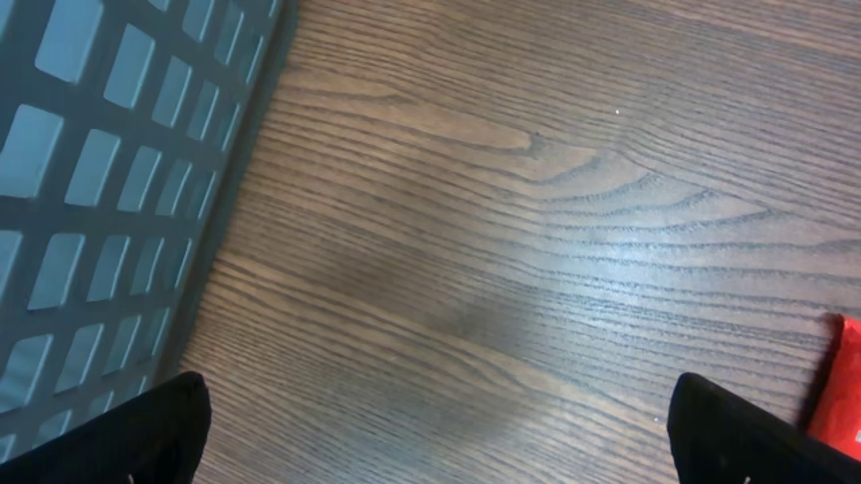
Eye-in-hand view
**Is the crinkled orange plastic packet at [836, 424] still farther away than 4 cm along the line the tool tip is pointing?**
Yes

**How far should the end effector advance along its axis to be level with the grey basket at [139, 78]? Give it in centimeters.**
Approx. 9.1 cm

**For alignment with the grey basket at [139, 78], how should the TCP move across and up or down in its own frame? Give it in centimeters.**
Left by 10.2 cm, up by 5.7 cm

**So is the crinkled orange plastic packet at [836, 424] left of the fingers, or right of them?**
Right

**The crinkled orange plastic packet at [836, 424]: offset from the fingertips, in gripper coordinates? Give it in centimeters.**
Right by 19.7 cm, down by 10.0 cm, forward by 8.1 cm

